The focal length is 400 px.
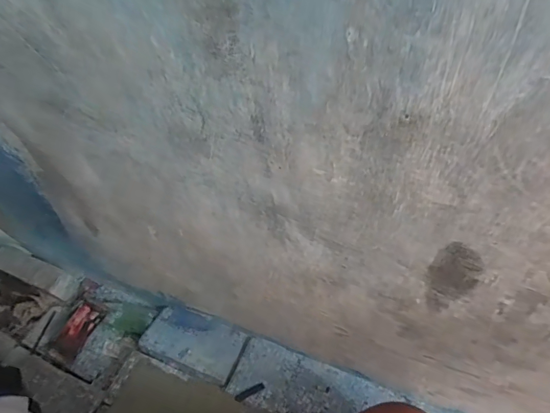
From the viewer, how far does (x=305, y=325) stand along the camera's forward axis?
669 mm

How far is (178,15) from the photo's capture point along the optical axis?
13.49 inches

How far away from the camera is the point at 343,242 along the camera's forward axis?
472mm

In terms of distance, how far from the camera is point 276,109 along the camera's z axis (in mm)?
371

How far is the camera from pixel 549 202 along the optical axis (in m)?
0.32

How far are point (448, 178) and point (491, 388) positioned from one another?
401mm

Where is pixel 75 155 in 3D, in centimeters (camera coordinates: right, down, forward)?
(-31.1, -8.0, 61.8)

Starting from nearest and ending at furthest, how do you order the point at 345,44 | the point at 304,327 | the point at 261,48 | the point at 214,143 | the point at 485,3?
the point at 485,3, the point at 345,44, the point at 261,48, the point at 214,143, the point at 304,327

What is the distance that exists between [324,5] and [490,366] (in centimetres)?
50.4

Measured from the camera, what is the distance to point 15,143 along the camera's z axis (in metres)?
0.67

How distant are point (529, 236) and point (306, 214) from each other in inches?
8.74

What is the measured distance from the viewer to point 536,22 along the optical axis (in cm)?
23.9

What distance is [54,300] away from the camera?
0.98 meters

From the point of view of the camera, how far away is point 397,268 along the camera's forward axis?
0.47 meters

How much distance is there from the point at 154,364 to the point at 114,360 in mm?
113

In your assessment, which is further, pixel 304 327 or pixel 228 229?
pixel 304 327

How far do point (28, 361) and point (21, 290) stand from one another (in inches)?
11.56

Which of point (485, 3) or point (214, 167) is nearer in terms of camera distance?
point (485, 3)

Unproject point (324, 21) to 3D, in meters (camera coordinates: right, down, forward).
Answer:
(0.036, -0.137, 0.291)

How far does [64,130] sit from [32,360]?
1.829 feet

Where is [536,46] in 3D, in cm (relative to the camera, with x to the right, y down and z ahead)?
(16.4, -10.0, 24.7)

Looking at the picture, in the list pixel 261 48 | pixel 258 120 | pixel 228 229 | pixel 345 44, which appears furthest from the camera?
pixel 228 229

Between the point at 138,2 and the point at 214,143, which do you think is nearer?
the point at 138,2
